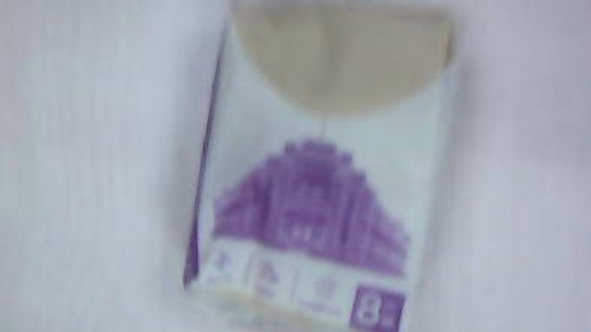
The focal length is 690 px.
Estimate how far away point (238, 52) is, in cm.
16.1
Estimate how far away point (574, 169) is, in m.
0.164
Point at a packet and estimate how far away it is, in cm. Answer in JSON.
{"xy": [331, 100], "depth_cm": 15.3}
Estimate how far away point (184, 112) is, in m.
0.191
